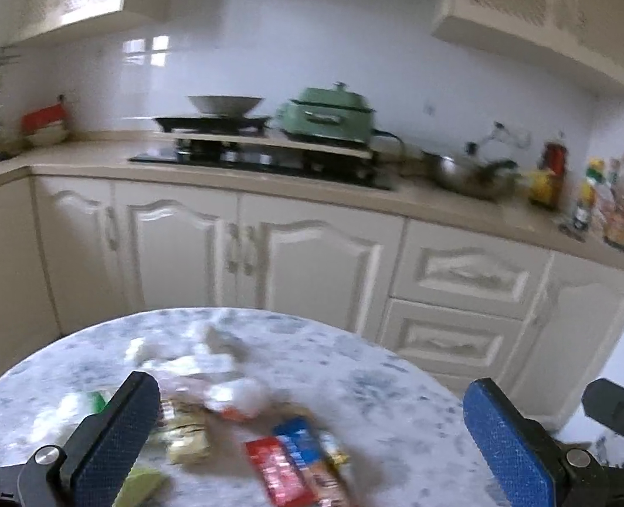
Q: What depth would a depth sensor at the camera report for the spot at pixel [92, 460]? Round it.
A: 6 centimeters
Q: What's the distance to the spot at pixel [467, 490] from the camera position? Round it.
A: 24 centimeters
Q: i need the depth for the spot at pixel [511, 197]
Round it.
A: 114 centimeters
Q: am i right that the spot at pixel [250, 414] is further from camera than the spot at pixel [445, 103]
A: No
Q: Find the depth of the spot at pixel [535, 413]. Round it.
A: 109 centimeters
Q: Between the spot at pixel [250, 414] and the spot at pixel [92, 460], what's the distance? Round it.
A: 21 centimeters
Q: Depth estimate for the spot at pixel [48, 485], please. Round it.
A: 5 centimeters
